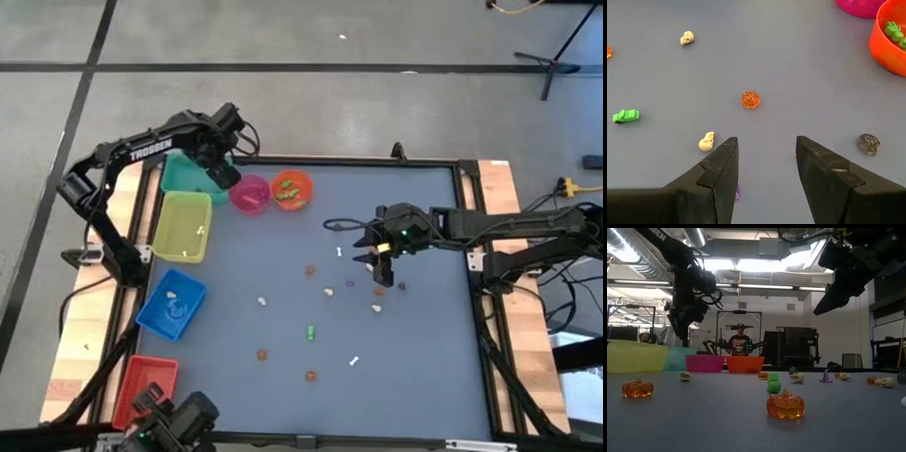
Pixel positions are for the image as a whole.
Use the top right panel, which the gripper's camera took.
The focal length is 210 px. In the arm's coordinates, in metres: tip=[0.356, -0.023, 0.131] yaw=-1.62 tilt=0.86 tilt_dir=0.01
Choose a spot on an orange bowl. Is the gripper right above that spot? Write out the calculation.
Orange bowl: at (901, 60)
Going straight down, the gripper lands at: (765, 189)
Error right in the image ≈ 0.171 m
Error up in the image ≈ 0.141 m
Image right, in the arm's axes = (cos(yaw), sin(yaw)) = (cos(-1.62), sin(-1.62)) = (-0.049, -0.999)
Image up, in the arm's axes = (-sin(yaw), cos(yaw)) = (0.999, -0.049)
Move = error right · image right + error up · image up = 0.171 · (-0.049, -0.999) + 0.141 · (0.999, -0.049) = (0.132, -0.178) m
New position = tip + move = (0.356, -0.023) + (0.132, -0.178) = (0.488, -0.201) m
Length of the move = √(0.132² + (-0.178)²) = 0.222 m
Lined up (within 0.02 m)? 0.222 ≥ 0.02, so no
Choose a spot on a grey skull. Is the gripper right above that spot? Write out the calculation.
Grey skull: at (868, 144)
Going straight down, the gripper lands at: (765, 189)
Error right in the image ≈ 0.116 m
Error up in the image ≈ 0.045 m
Image right, in the arm's axes = (cos(yaw), sin(yaw)) = (cos(-1.62), sin(-1.62)) = (-0.049, -0.999)
Image up, in the arm's axes = (-sin(yaw), cos(yaw)) = (0.999, -0.049)
Move = error right · image right + error up · image up = 0.116 · (-0.049, -0.999) + 0.045 · (0.999, -0.049) = (0.039, -0.118) m
New position = tip + move = (0.356, -0.023) + (0.039, -0.118) = (0.395, -0.141) m
Length of the move = √(0.039² + (-0.118)²) = 0.124 m
Lined up (within 0.02 m)? 0.124 ≥ 0.02, so no
